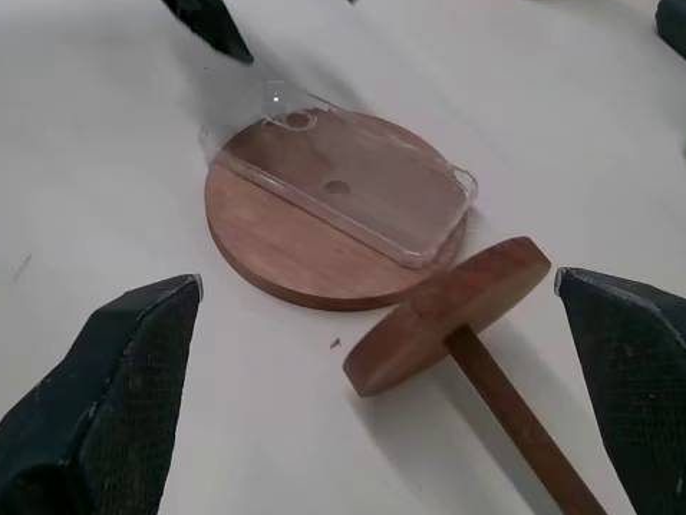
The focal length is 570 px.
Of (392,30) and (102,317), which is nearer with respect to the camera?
(102,317)

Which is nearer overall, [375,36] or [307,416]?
[307,416]

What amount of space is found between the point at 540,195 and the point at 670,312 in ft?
0.877

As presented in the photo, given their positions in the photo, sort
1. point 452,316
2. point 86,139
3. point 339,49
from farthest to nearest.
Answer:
point 339,49 > point 86,139 > point 452,316

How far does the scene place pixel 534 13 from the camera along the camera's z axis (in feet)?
1.579

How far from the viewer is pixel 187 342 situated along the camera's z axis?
0.318 ft

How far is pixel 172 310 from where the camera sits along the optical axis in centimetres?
8.7

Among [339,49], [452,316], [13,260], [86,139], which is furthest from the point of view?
[339,49]

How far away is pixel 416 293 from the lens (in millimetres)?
179

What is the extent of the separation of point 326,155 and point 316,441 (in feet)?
0.507

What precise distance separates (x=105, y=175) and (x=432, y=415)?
20.9cm

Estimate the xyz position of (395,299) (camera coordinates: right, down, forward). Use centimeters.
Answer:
(2.4, 1.9, 26.2)

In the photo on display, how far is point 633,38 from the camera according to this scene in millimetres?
473

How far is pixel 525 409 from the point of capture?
20.9 centimetres

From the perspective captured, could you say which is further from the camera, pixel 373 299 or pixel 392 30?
pixel 392 30

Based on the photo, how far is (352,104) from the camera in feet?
1.197

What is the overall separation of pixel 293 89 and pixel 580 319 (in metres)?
0.301

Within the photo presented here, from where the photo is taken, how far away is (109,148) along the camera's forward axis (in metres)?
0.314

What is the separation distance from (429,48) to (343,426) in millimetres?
305

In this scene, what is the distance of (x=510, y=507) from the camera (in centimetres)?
21.7

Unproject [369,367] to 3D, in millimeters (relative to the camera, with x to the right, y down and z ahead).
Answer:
(9, 36, 187)

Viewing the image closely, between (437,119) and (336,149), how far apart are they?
0.087 metres

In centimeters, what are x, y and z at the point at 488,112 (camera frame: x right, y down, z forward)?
(9.7, -9.7, 37.7)
